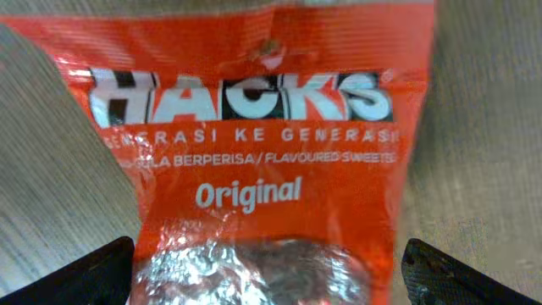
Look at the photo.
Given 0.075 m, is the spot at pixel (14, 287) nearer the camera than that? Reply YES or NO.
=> NO.
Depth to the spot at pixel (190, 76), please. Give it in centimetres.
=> 10.0 cm.
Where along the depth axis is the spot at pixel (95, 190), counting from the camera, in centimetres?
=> 10.7 cm.
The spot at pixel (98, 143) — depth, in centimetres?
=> 10.3 cm.
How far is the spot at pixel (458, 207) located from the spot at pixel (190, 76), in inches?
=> 5.0 in.
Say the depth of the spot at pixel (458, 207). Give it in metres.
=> 0.122 m.
